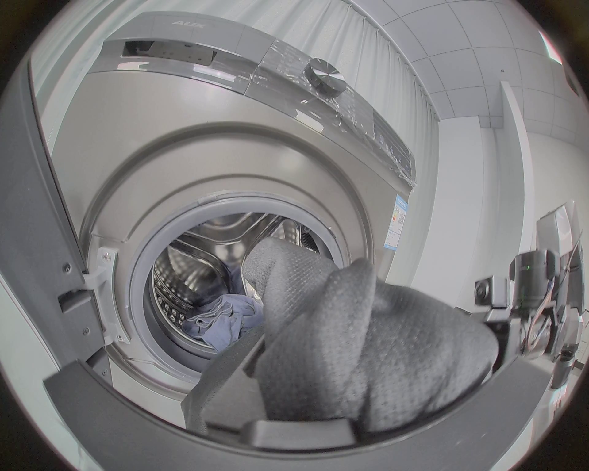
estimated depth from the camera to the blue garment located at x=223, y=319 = 30 cm.
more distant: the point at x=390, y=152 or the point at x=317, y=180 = The point at x=390, y=152.
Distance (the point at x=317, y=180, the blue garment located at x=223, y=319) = 33 cm.
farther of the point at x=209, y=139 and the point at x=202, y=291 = The point at x=202, y=291.
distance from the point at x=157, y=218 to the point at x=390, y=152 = 34 cm.
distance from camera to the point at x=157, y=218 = 12 cm.
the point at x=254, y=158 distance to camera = 16 cm.
